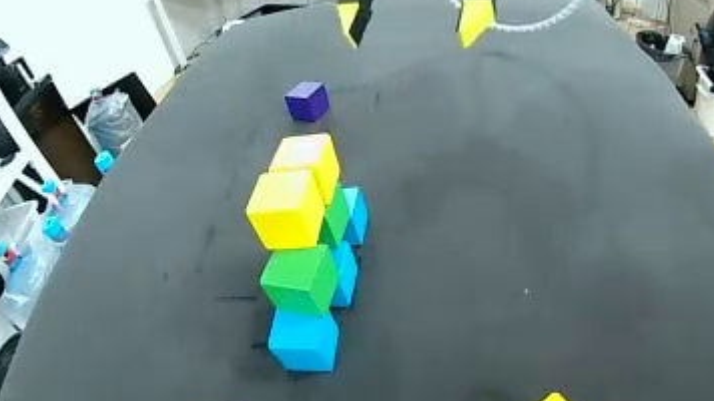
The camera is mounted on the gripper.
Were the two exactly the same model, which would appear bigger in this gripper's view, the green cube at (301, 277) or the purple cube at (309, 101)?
the green cube
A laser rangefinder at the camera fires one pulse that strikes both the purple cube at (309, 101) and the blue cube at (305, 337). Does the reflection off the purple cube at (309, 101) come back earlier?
no
